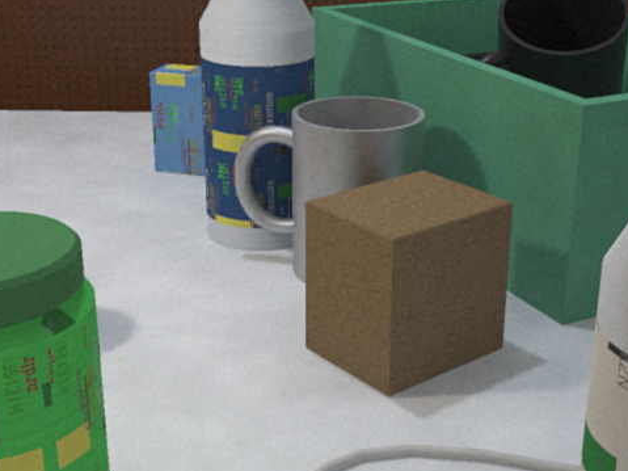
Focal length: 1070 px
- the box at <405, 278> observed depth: 47.4 cm
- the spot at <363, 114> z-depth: 63.1 cm
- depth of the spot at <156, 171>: 79.8 cm
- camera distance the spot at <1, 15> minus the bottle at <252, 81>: 40.5 cm
